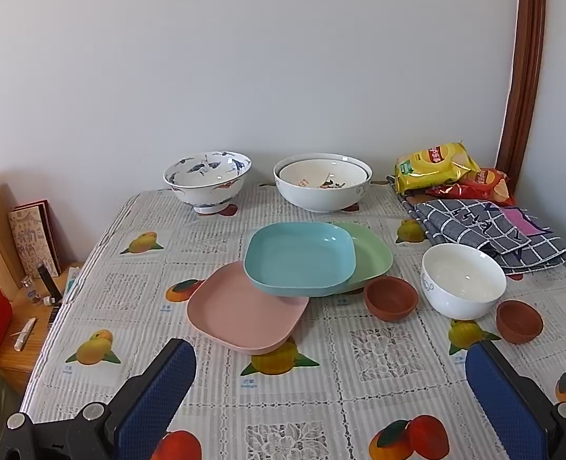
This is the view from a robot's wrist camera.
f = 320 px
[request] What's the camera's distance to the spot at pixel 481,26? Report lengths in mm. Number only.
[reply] 567
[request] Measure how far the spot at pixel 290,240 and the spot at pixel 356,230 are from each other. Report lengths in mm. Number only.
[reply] 123
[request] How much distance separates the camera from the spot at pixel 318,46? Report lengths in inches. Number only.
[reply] 24.3
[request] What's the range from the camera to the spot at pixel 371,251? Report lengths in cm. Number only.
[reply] 49.7
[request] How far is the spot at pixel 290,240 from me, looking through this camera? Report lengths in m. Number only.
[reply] 0.473
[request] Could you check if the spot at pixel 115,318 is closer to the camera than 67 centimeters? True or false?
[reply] True
